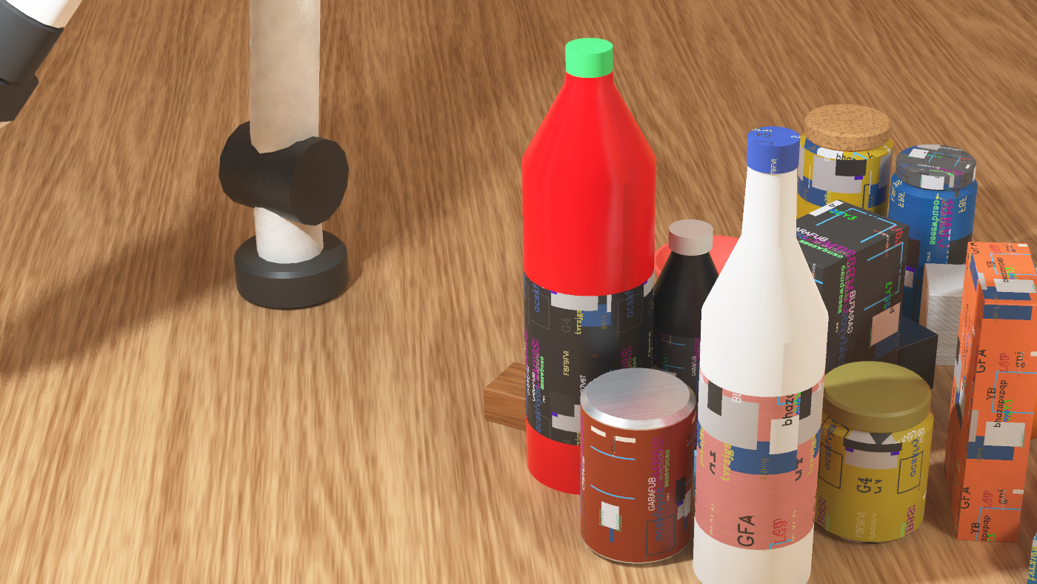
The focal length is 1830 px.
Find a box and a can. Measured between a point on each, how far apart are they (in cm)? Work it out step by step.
Box: pixel (992, 392), depth ≈ 115.8 cm
Can: pixel (636, 465), depth ≈ 115.3 cm
Gap in the image plane ≈ 23.0 cm
Depth gap = 115.8 − 115.3 = 0.5 cm
Straight-line distance = √(gap in the image plane² + depth gap²) = √(23.0² + 0.5²) = 23.0 cm
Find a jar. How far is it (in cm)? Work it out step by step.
Position in the image: (873, 452)
Edges: (868, 543), (881, 362)
Span in the image = √((881 − 868)² + (543 − 362)²) = 181 px
Actual span ≈ 12.0 cm
Depth = focal length × actual span ÷ span in the image = 1830 × 12.0 ÷ 181 = 121.3 cm
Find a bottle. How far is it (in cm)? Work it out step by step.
Position in the image: (584, 256)
Edges: (524, 266), (654, 266)
Span in the image = 654 − 524 = 130 px
Actual span ≈ 8.6 cm
Depth = focal length × actual span ÷ span in the image = 1830 × 8.6 ÷ 130 = 121.1 cm
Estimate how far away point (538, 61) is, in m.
2.034
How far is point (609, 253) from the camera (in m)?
1.182
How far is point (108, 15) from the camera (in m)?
2.201
